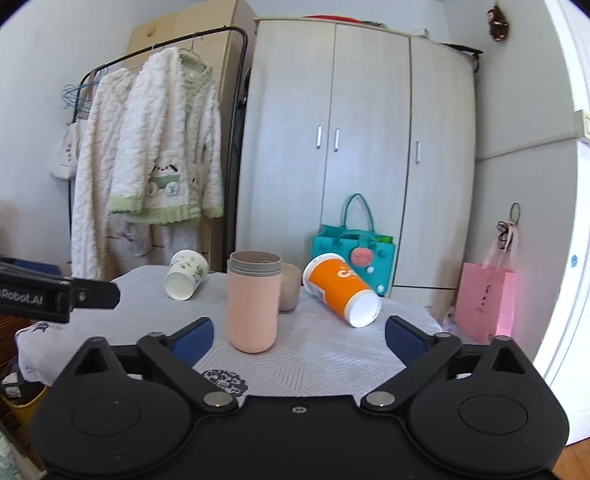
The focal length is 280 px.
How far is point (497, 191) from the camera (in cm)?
88.9
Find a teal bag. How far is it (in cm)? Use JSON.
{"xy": [369, 252], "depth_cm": 91.7}
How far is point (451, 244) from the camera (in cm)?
112.0
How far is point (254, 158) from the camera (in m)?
1.071
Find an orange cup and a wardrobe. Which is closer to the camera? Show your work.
Orange cup: at (328, 277), depth ≈ 44.5 cm
Wardrobe: at (369, 110), depth ≈ 100.5 cm
Comparison: 44.5 < 100.5
Closer to the camera: orange cup
